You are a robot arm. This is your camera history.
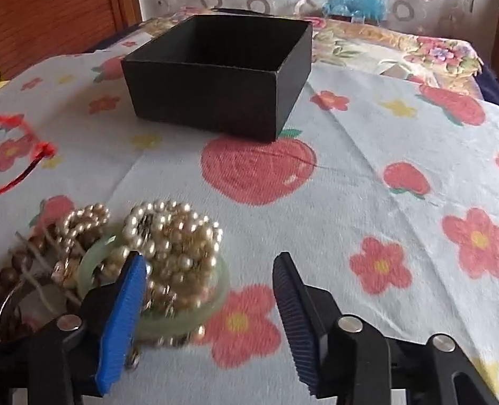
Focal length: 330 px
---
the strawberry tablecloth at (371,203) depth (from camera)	19.4 cm
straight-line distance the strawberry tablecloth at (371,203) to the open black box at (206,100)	13.4 cm
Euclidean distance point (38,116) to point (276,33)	26.2 cm
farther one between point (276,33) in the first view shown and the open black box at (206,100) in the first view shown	Point (276,33) in the first view shown
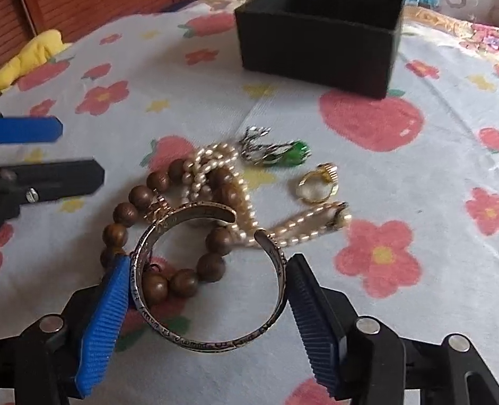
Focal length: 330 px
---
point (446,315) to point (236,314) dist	9.8 cm
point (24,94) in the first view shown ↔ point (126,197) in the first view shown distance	28.4 cm
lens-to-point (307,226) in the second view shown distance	16.1 cm
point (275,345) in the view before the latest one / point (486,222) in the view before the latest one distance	15.9 cm
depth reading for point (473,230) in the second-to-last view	17.5 cm
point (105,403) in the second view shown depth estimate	11.0 cm
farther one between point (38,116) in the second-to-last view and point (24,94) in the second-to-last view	Point (24,94) in the second-to-last view
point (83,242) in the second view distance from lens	16.6 cm
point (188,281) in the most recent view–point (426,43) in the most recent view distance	34.5 cm
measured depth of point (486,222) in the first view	17.7 cm
